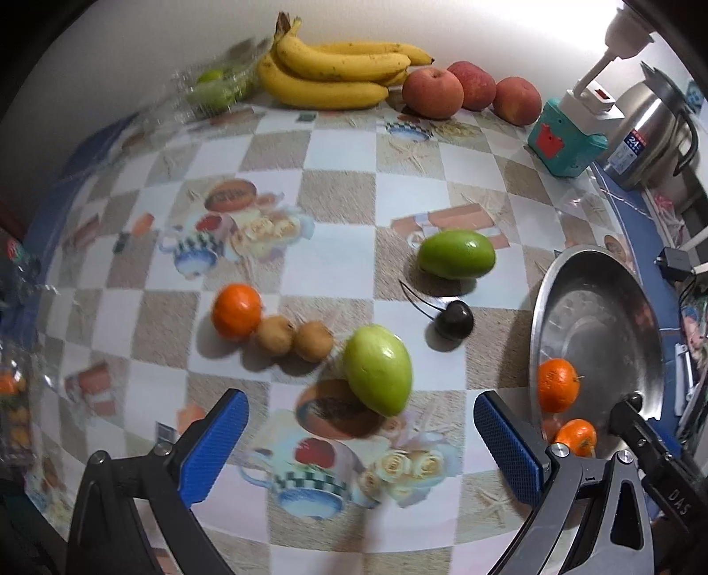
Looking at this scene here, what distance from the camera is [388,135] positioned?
23.9 centimetres

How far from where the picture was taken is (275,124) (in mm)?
241

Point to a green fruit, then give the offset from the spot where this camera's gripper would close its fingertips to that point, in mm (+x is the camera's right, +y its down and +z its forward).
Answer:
(379, 368), offset (11, -5, 11)

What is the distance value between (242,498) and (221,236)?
0.659 ft

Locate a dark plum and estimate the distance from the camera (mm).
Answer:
[454,320], 168 mm

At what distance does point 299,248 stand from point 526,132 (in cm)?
36.8

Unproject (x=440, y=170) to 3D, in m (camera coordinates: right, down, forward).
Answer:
(0.078, -0.136, 0.228)

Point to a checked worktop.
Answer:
(336,266)

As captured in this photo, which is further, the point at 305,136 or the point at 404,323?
the point at 305,136

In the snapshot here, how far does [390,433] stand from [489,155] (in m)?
0.294

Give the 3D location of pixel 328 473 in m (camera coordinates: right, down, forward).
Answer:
(-0.019, 0.104, 0.153)

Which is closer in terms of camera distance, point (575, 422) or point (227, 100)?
point (575, 422)

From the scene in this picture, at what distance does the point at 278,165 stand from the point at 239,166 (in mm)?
43

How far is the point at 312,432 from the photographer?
161 mm

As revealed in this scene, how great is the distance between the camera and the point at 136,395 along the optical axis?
0.157 meters

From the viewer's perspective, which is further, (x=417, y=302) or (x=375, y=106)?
(x=375, y=106)

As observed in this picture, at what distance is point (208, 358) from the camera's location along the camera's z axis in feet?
0.560

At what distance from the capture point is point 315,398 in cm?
16.7

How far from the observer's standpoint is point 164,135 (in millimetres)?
245

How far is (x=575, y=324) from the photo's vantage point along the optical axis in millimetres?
190
